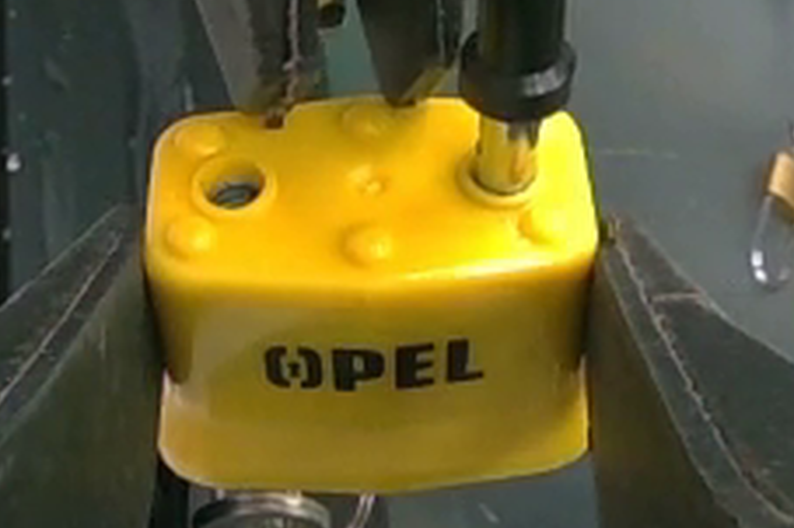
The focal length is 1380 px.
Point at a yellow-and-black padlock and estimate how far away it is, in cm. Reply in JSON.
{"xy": [369, 267], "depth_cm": 12.9}
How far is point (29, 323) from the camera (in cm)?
11.0
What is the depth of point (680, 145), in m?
0.63
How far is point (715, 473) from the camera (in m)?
0.08
